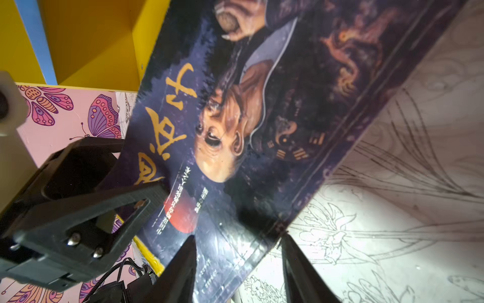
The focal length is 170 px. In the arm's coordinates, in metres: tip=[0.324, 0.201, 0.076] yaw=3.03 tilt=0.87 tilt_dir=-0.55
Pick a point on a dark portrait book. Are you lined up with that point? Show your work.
Dark portrait book: at (269, 81)
Spot straight below the gripper: (247, 237)
Offset right in the image ≈ 0.012 m
Offset up in the image ≈ 0.082 m
Image right, in the arm's axes = (cos(yaw), sin(yaw)) = (cos(3.03), sin(3.03)) = (-0.994, 0.111)
Image up, in the arm's axes = (-sin(yaw), cos(yaw)) = (-0.111, -0.994)
Move = offset right × image right + offset up × image up = 0.012 × (-0.994, 0.111) + 0.082 × (-0.111, -0.994) = (-0.021, -0.080) m
Target = tip + move = (0.324, 0.201) + (-0.021, -0.080) = (0.303, 0.121) m
Length of the move = √((-0.021)² + (-0.080)²) = 0.083 m
Lined up (within 0.02 m)? 0.083 ≥ 0.02, so no
